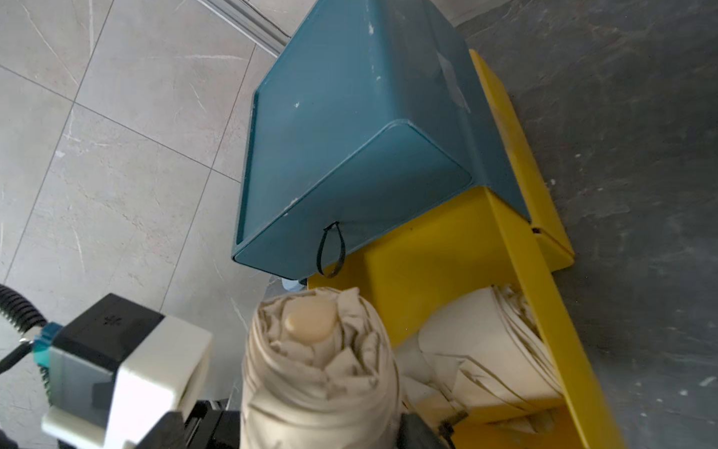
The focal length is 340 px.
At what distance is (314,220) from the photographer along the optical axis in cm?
23.9

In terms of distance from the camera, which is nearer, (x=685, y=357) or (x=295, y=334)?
(x=295, y=334)

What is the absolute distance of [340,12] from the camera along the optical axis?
26.4cm

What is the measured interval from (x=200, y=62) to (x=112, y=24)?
153 millimetres

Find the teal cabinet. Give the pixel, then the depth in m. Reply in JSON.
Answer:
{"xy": [351, 116], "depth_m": 0.208}

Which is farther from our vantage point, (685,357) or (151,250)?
(151,250)

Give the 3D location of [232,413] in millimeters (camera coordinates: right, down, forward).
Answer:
(-69, 96, 170)

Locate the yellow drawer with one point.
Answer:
(429, 257)

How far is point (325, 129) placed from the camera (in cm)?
22.6

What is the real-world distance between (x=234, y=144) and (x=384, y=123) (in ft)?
1.862

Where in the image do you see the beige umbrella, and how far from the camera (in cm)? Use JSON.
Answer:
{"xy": [315, 402], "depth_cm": 8.1}

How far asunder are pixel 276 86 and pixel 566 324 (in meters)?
0.294

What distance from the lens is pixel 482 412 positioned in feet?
0.711

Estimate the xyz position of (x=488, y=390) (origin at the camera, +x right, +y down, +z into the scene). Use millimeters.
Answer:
(71, 88, 206)

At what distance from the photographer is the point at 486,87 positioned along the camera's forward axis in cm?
33.0

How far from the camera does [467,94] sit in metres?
0.270

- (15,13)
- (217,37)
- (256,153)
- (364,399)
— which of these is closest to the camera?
(364,399)

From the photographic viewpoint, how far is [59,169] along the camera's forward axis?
481 mm

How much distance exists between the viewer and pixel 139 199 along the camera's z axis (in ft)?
1.842

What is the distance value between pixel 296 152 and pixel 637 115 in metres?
0.279
